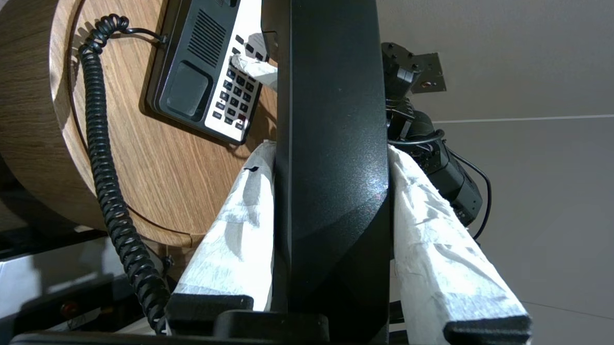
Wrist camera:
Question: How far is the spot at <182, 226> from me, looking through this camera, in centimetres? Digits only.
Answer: 42.6

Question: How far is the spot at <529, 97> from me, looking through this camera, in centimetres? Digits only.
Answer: 87.2

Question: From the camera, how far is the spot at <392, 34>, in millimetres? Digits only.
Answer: 735

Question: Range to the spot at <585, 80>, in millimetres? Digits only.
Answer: 790

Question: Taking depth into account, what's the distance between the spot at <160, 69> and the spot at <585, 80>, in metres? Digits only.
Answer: 0.916

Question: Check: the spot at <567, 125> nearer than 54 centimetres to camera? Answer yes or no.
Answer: no

